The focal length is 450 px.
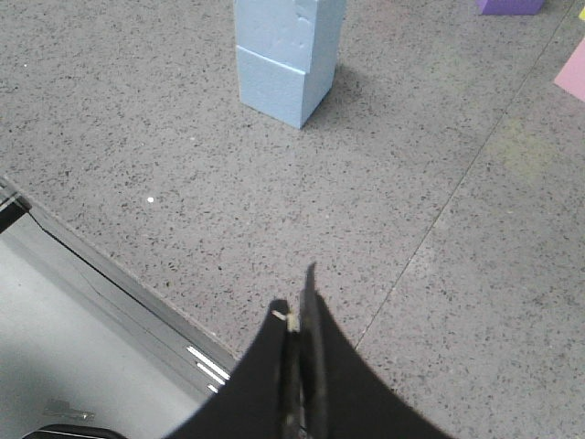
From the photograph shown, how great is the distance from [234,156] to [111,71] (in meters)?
0.14

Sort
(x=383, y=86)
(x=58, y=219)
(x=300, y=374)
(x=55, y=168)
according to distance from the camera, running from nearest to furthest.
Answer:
(x=300, y=374) < (x=58, y=219) < (x=55, y=168) < (x=383, y=86)

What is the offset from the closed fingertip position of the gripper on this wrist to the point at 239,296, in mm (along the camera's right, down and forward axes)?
(-35, 26, 179)

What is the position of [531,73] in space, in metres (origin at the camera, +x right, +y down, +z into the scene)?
(0.226, -0.126, 0.424)

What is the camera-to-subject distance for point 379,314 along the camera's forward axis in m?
0.29

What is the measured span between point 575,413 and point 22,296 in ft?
3.74

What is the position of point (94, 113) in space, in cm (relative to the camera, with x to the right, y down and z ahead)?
(-15.9, -7.7, 36.9)

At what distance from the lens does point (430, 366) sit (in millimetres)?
279

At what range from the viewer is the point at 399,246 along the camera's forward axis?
321 mm

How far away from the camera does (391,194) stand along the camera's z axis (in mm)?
344

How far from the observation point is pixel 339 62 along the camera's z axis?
0.42 m

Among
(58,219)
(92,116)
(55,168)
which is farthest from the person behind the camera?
(92,116)

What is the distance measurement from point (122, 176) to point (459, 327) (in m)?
0.26

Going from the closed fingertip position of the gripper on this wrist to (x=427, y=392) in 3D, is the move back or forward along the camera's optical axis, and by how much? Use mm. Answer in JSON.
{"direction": "forward", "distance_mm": 154}

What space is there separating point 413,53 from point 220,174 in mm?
225

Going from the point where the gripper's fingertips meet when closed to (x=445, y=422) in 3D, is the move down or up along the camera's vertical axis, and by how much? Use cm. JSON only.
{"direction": "down", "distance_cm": 9.2}

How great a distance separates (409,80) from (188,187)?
0.22m

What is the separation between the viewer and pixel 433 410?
0.27 meters

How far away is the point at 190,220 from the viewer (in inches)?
12.70

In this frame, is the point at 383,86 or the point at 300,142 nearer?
the point at 300,142

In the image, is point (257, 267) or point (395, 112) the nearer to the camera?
point (257, 267)

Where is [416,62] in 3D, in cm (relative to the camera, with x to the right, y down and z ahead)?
(11.9, -13.7, 42.4)

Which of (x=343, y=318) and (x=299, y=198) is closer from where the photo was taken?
(x=343, y=318)

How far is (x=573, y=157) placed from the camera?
1.226ft

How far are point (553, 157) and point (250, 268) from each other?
0.27 meters

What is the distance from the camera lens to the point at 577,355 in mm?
288

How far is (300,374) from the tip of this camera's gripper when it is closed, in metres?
0.02
